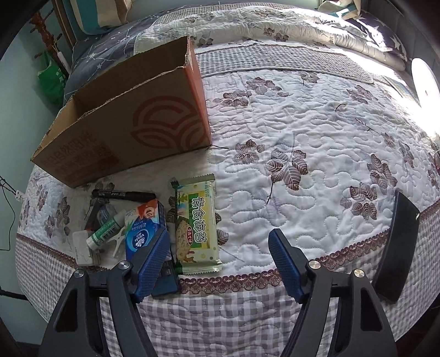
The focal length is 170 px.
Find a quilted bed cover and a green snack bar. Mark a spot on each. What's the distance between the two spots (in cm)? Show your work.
Quilted bed cover: pixel (316, 132), depth ≈ 22.1 cm
Green snack bar: pixel (197, 225), depth ≈ 18.4 cm
Difference in the image plane ≈ 21.7 cm
Depth difference = 22.1 − 18.4 = 3.7 cm
Distance = √(difference in the image plane² + depth difference²) = √(21.7² + 3.7²) = 22.0 cm
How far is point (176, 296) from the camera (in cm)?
15.7
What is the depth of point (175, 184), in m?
0.216
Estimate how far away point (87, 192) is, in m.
0.251
